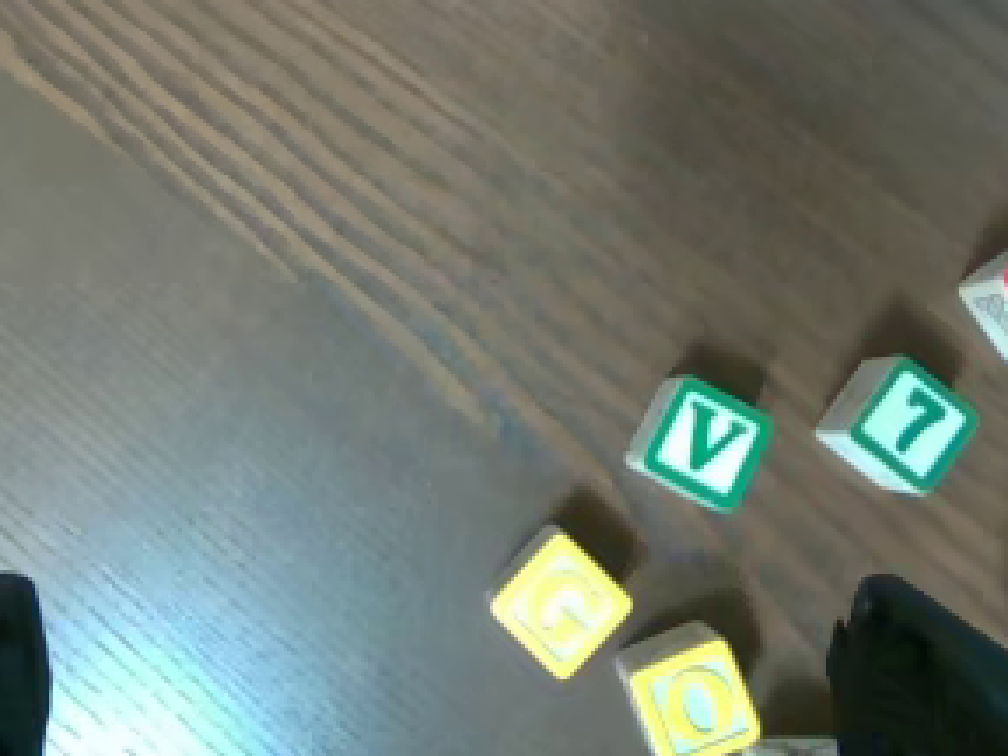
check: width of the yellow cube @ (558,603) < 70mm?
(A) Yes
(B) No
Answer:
A
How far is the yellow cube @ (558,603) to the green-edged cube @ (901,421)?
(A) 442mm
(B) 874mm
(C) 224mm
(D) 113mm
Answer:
D
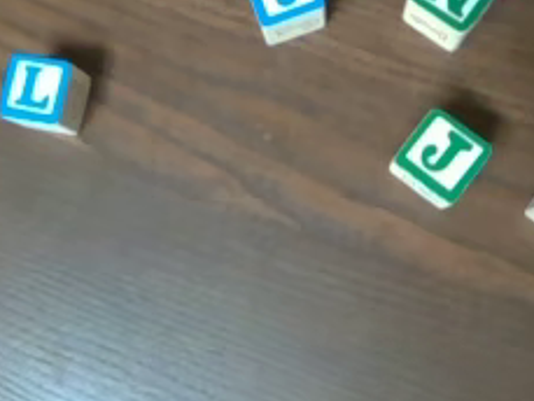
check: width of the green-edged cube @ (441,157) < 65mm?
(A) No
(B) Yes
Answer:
B
